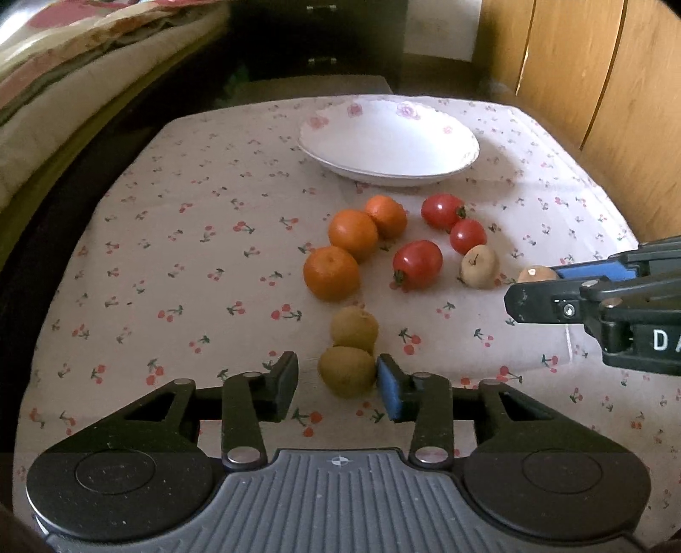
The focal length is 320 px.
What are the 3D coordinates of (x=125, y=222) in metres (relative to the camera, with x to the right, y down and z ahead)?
(-0.198, -0.061, 0.243)

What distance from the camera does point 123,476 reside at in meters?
0.04

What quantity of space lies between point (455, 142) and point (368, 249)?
184mm

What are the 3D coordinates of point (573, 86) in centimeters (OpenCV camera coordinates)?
(69.6, -59.9, 60.6)

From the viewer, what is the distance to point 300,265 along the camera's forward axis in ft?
0.72

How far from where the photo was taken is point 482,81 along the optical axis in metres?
1.11

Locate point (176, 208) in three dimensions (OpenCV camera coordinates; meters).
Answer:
(-0.148, -0.072, 0.255)

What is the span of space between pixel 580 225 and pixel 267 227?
11.97 inches

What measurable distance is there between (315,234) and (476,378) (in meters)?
0.15

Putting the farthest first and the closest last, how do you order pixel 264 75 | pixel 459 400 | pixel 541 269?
pixel 264 75
pixel 541 269
pixel 459 400

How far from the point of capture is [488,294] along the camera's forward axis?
0.681 feet

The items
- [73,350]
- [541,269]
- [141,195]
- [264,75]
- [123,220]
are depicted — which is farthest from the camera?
[264,75]

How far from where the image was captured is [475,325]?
193 millimetres

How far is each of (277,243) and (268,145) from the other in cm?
15.9

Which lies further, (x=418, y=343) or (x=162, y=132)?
(x=162, y=132)

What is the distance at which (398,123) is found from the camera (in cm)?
33.4

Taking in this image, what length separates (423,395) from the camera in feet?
0.29

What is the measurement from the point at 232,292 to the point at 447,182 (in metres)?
0.22

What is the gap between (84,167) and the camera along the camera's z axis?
9.37 inches

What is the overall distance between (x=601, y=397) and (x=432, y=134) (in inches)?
12.08

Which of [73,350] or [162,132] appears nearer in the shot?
[73,350]

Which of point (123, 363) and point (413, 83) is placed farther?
point (413, 83)

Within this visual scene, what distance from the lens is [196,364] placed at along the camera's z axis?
17.3cm
